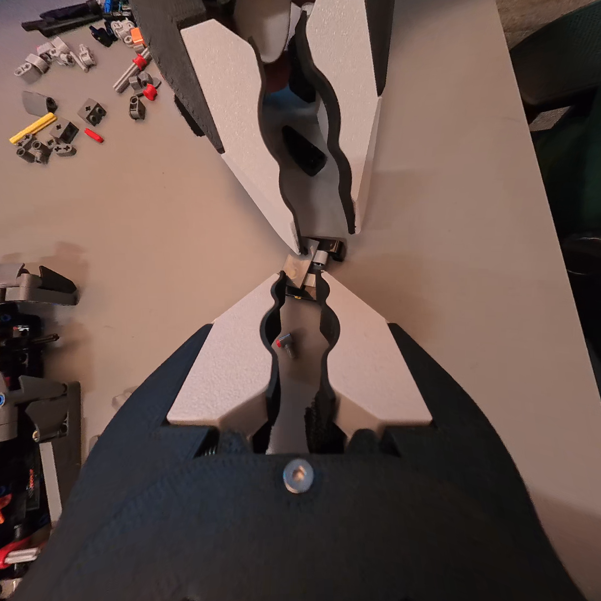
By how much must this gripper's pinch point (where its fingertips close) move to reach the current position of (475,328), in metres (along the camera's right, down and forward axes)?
(0.106, 0.032, 0.002)

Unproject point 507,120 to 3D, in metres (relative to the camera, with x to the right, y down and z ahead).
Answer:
(0.143, -0.125, 0.174)

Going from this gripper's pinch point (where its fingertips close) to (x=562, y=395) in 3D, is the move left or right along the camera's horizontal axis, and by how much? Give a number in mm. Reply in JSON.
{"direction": "right", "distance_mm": 149}

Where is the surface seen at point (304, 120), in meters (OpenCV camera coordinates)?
(0.003, -0.133, 0.187)

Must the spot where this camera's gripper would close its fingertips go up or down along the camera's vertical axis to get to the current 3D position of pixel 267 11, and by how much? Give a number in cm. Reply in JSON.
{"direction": "up", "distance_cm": 11.0}

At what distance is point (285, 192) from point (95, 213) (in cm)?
14.3

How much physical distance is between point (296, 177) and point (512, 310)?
0.538 feet

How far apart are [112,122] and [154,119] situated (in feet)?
0.115

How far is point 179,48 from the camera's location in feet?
0.312

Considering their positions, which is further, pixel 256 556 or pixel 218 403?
pixel 218 403

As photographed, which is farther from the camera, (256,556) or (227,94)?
(227,94)

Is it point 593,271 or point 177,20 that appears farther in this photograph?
point 593,271

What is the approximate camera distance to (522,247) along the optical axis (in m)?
0.159

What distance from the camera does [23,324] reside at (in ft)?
0.536

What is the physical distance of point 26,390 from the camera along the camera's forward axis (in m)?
0.138

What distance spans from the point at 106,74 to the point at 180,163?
0.364ft

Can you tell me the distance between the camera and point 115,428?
0.201 feet

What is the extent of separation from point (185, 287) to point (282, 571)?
162mm

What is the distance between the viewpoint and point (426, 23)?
0.630ft

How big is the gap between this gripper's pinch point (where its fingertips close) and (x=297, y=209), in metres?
0.054

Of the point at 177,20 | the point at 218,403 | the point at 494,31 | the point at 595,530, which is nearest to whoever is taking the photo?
the point at 218,403

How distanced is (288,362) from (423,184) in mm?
149

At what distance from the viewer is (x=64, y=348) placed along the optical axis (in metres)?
0.172

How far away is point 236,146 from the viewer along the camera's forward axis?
0.113 meters

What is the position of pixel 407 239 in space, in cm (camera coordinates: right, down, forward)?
(7.0, -4.0, 16.6)

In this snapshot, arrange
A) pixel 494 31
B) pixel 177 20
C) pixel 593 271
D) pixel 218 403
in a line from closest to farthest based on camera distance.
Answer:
pixel 218 403, pixel 177 20, pixel 593 271, pixel 494 31

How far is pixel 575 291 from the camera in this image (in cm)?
17.0
